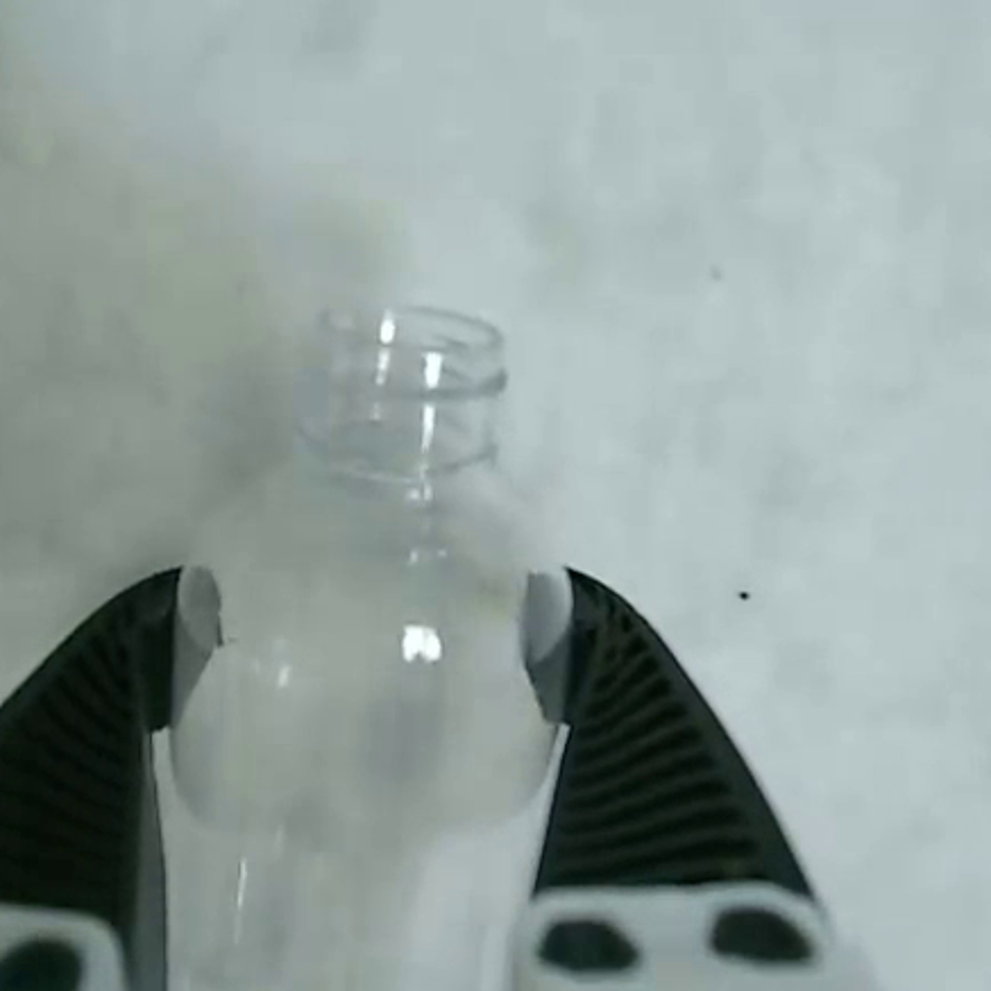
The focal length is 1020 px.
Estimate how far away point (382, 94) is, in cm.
11.4
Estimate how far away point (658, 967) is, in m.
0.072
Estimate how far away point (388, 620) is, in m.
0.124
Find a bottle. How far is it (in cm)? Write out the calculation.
Position in the image: (377, 615)
Endpoints: (176, 664), (562, 684)
Size in pixels = √((562 - 176)² + (684 - 664)²) = 387 px
Actual size ≈ 4.6 cm
Depth = focal length · actual size / size in pixels = 1020 · 4.6 / 387 = 12.1 cm
